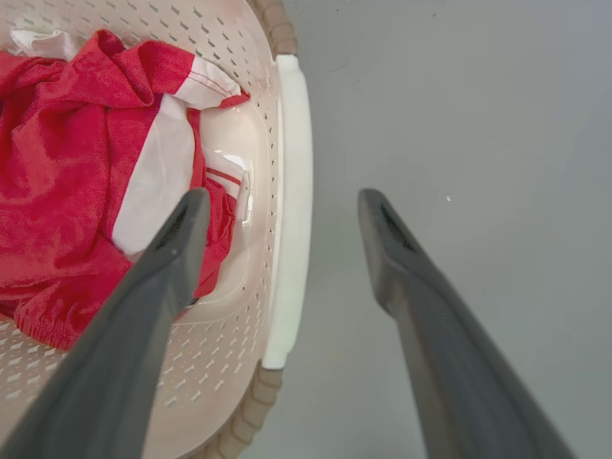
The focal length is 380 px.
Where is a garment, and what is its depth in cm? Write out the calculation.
Pixel: (78, 127)
Endpoints: (20, 328), (133, 48)
Apparent size = √((133 - 20)² + (328 - 48)²) = 302 px
True size ≈ 20.8 cm
Depth = focal length · true size / apparent size = 380 · 20.8 / 302 = 26.2 cm
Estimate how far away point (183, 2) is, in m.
0.22
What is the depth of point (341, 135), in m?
0.32
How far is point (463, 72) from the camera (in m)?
0.31
